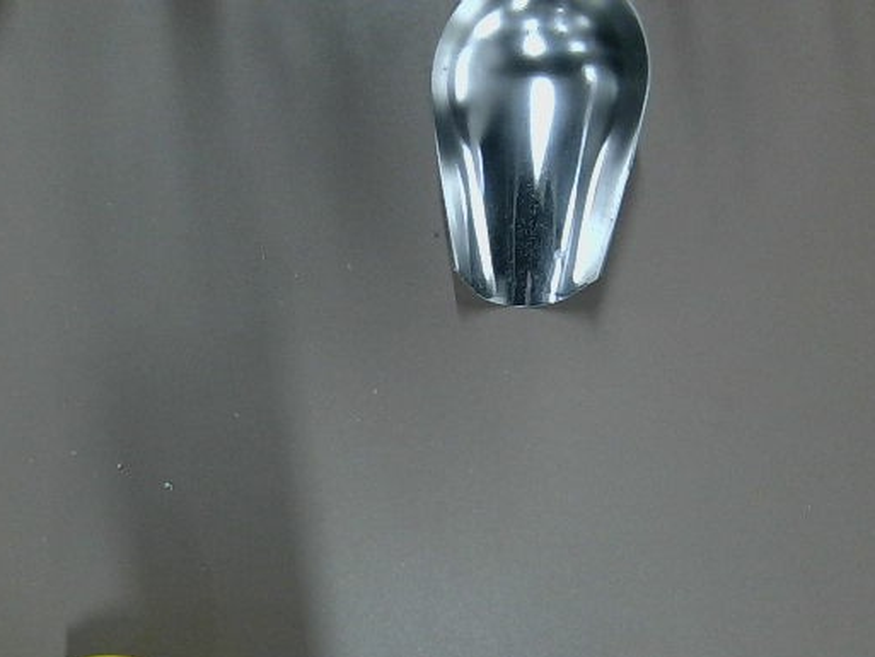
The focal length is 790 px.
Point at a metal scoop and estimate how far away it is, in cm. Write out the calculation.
Location: (539, 81)
Endpoints: (439, 152), (633, 152)
Apparent span = 633 − 439 = 194 px
Real span ≈ 9.0 cm
Depth = focal length × real span ÷ apparent span = 790 × 9.0 ÷ 194 = 36.6 cm
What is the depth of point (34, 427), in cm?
40.2
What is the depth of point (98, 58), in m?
0.397
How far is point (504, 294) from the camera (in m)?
0.382
